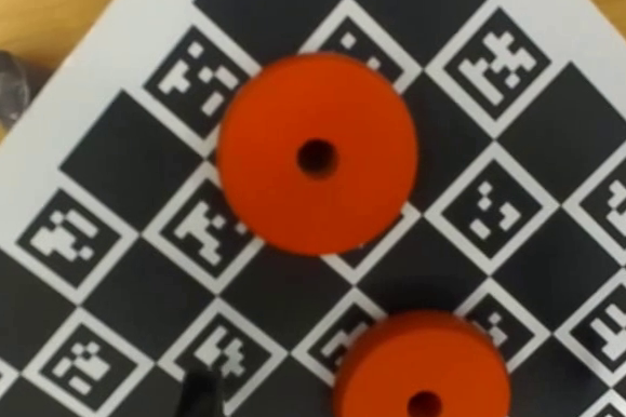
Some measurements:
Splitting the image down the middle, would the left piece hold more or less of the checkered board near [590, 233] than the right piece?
less
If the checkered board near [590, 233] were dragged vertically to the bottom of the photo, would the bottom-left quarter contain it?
no
